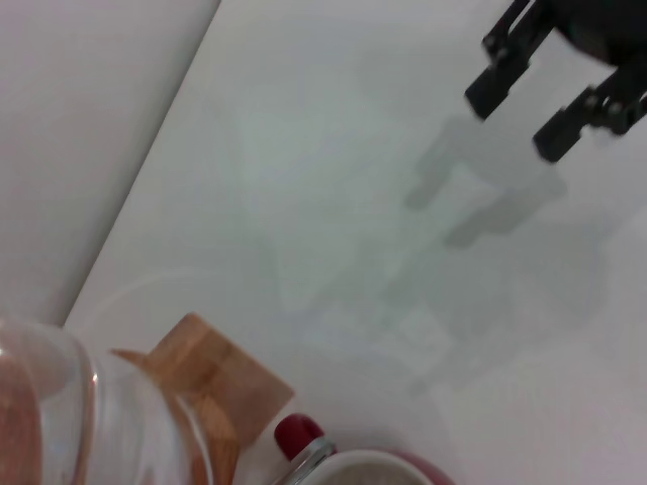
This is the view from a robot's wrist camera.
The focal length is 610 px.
> What's the 3D distance the spot at (413, 178) to the spot at (301, 30)? Use cm.
17.3 cm
> How far is the spot at (301, 30) from me, looking through this camera? Use cm.
50.4 cm
> Report the depth value at the spot at (291, 170). Use cm.
45.0 cm
> Which of the spot at (288, 109) or the spot at (507, 176) is the shorter distance from the camera?
The spot at (507, 176)
> How far off is the spot at (413, 178) from whoever took this picture? Use cm.
42.0 cm
> What's the length of the vector from the spot at (345, 279) to the spot at (291, 170)? Use cm.
9.8 cm
